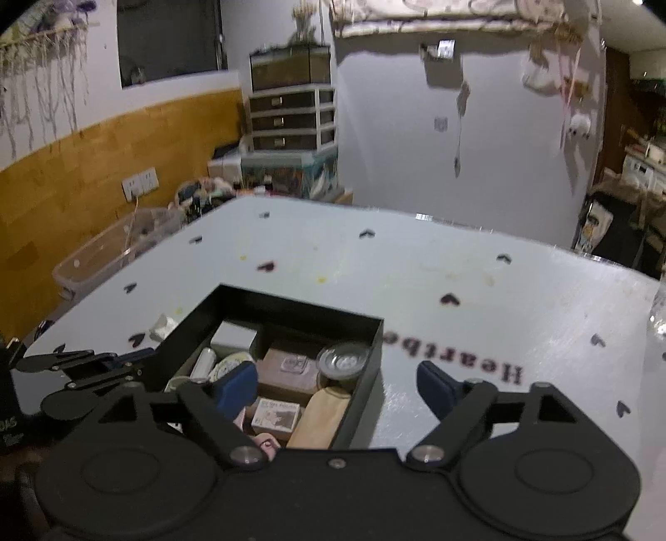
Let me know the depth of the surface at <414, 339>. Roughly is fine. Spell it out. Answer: Thirty-six centimetres.
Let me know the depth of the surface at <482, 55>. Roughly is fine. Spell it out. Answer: Eighty-three centimetres.
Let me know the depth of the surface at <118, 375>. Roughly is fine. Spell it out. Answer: Nineteen centimetres.
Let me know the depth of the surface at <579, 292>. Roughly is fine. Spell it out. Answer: Forty centimetres.
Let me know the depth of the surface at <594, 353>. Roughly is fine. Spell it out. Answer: Thirty centimetres.
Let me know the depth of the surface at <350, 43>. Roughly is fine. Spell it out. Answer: One hundred one centimetres.
